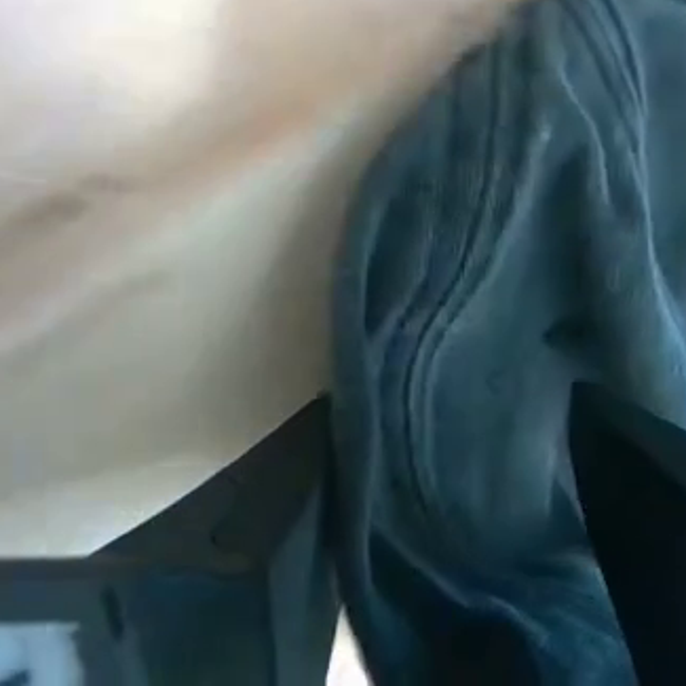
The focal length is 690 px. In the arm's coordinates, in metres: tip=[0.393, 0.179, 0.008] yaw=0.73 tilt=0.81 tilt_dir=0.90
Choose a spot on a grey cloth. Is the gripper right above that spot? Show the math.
Grey cloth: pixel (545, 349)
Going straight down, the gripper lands at: (474, 420)
Error right in the picture ≈ 0.017 m
Error up in the picture ≈ 0.009 m
Picture right, in the arm's axes = (cos(yaw), sin(yaw)) = (cos(0.73), sin(0.73)) = (0.745, 0.667)
Picture up, in the arm's axes = (-sin(yaw), cos(yaw)) = (-0.667, 0.745)
Move = error right × picture right + error up × picture up = 0.017 × (0.745, 0.667) + 0.009 × (-0.667, 0.745) = (0.007, 0.018) m
Target = tip + move = (0.393, 0.179) + (0.007, 0.018) = (0.400, 0.197) m
Length of the move = √(0.007² + 0.018²) = 0.019 m
Lined up (within 0.02 m)? 0.019 < 0.02, so yes
